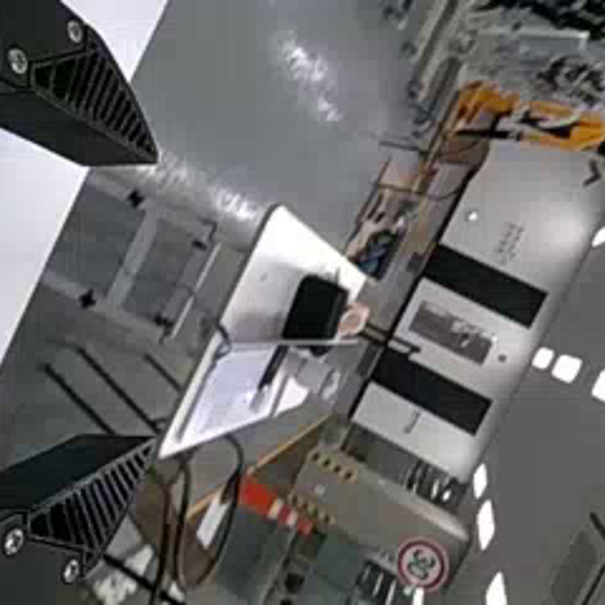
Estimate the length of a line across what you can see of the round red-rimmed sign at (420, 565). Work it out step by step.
True size ~ 40.5 cm
Endpoints: (399, 565), (447, 565)
Size in the image = 447 - 399 = 48 px
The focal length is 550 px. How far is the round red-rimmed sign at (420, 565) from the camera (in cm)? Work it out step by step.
Depth = focal length * true size / size in the image = 550 * 40.5 / 48 = 464.1 cm
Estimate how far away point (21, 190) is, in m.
0.458
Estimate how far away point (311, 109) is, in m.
2.805
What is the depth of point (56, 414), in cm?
198.8
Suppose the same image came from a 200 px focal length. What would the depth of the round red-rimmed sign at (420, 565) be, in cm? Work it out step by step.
Depth = focal length * true size / size in the image = 200 * 40.5 / 48 = 168.8 cm
